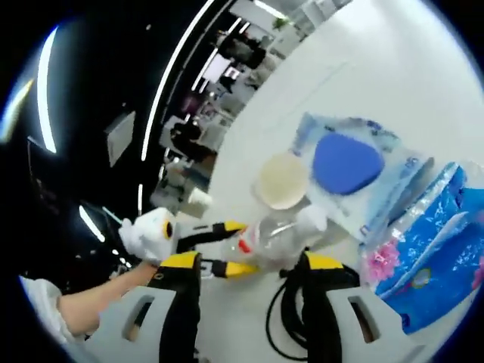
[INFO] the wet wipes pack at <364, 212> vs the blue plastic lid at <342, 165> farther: blue plastic lid
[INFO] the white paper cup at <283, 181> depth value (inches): 7.9
